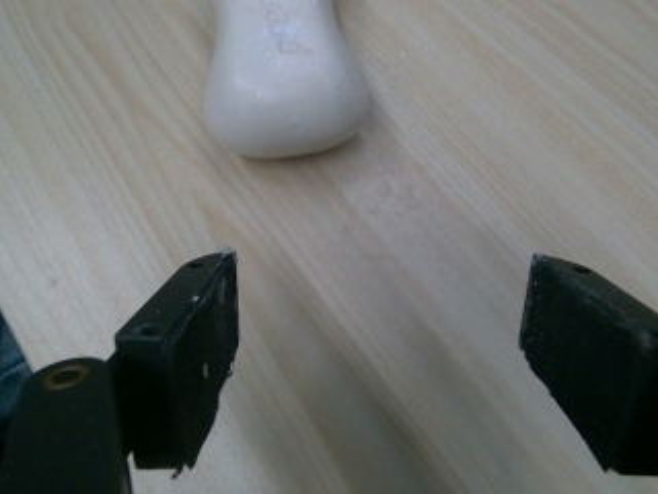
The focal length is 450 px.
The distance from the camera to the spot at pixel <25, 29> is 0.172 m.
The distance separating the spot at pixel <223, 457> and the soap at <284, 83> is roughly 0.109 m.
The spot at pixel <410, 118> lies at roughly 0.160 m from the camera.
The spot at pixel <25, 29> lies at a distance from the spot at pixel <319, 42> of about 0.123 m.
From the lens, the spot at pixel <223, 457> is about 0.127 m away.
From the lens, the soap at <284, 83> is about 0.129 m away.
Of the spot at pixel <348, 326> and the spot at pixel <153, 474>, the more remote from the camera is the spot at pixel <348, 326>.
